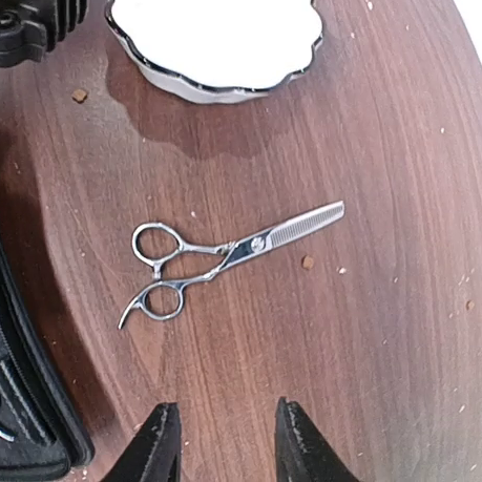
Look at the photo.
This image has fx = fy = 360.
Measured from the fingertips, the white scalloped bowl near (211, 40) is seven inches away.
